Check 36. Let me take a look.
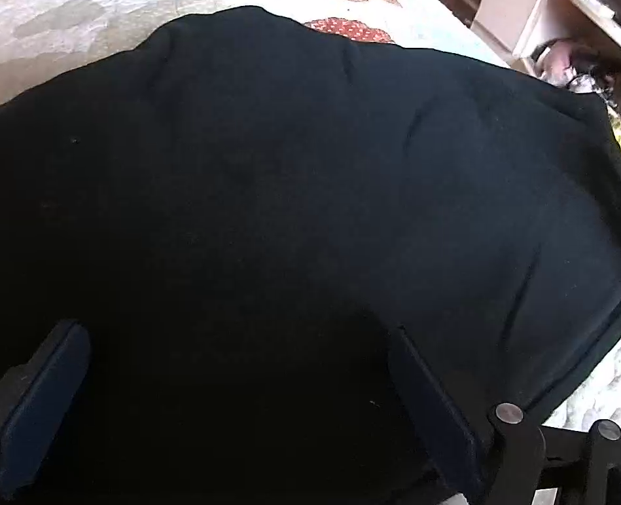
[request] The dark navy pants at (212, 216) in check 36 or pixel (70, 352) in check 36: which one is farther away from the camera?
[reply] the dark navy pants at (212, 216) in check 36
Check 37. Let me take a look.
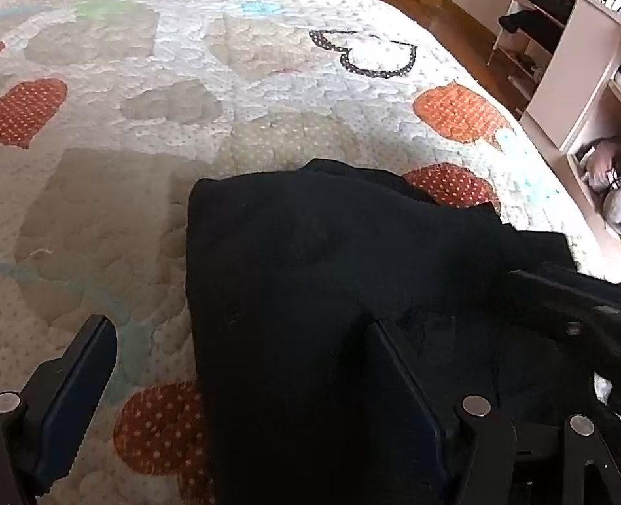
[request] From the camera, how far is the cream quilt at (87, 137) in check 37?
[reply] 21.0cm
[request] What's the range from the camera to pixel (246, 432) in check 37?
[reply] 9.8cm
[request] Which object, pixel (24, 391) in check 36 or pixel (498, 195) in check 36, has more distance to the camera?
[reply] pixel (498, 195) in check 36
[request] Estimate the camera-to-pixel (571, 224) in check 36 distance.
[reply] 16.4cm
